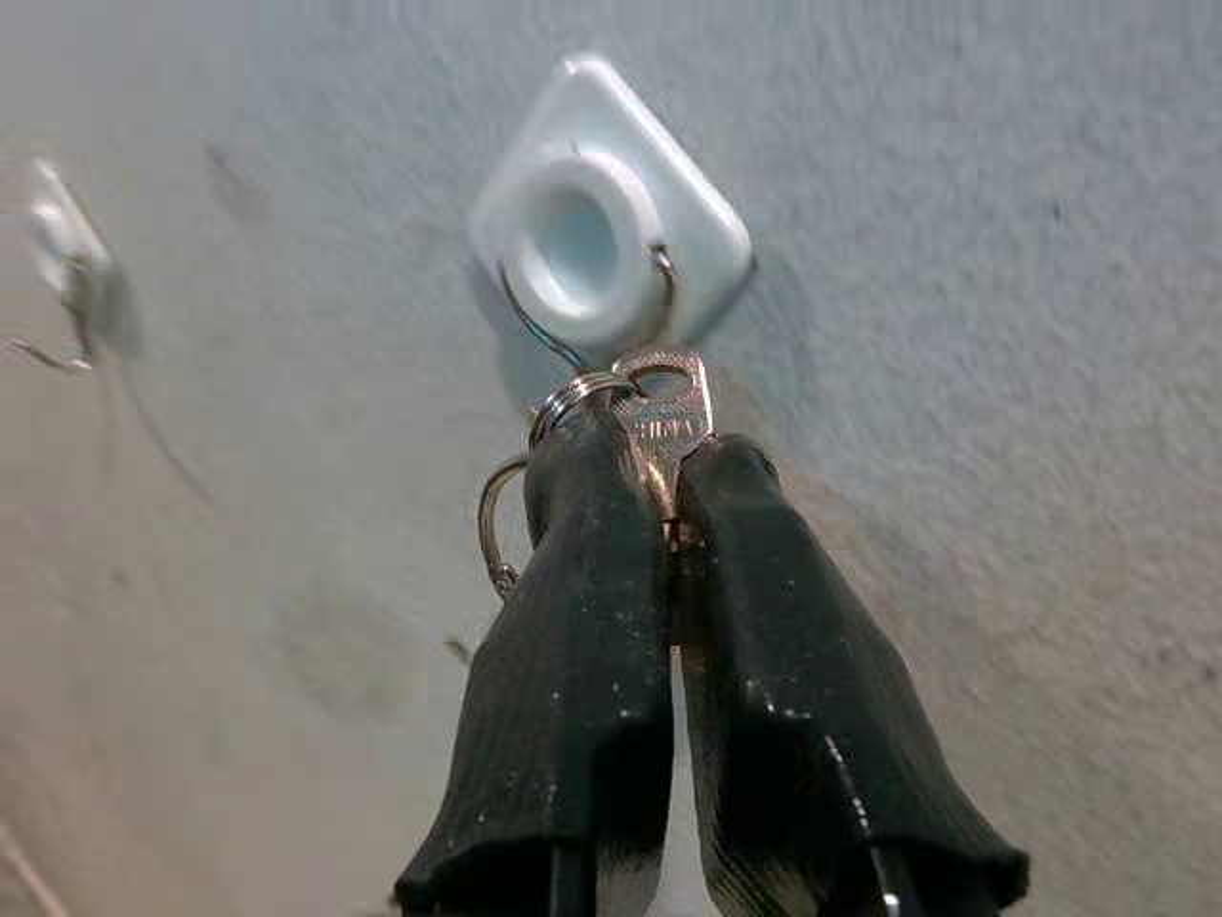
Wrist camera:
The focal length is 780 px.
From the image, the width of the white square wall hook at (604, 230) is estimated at 4.6 cm.
